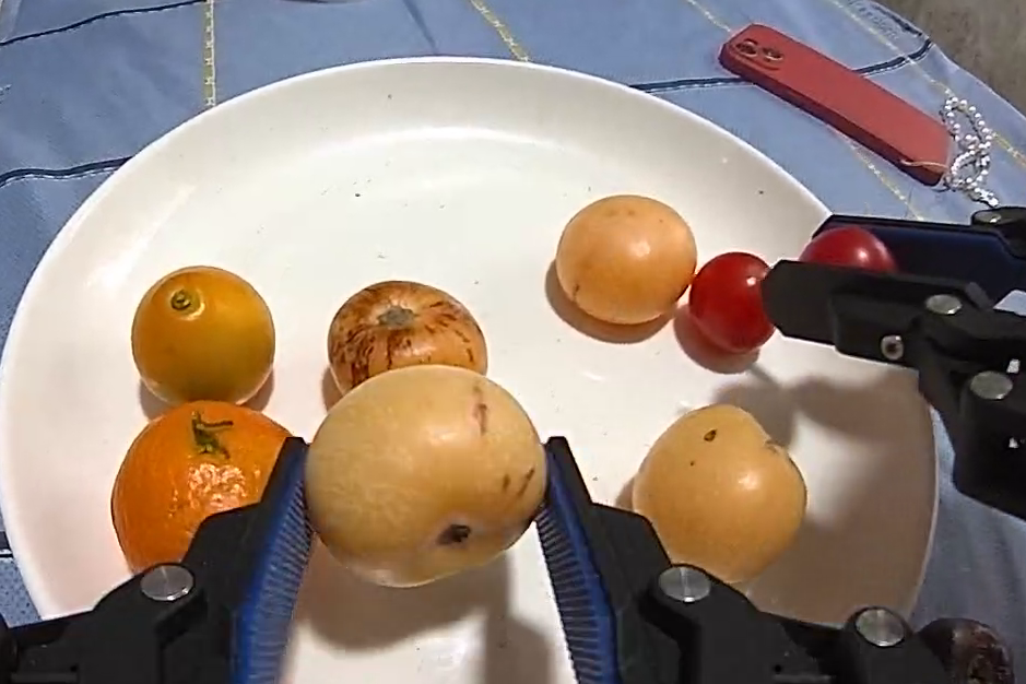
A grasp on the pale pear requires a jaw opening of about 39 mm.
Looking at the striped fruit and the pale pear, what sits nearer the lens is the pale pear.
distance from the striped fruit at (407, 332) to the pale pear at (423, 474) is roughly 61 mm
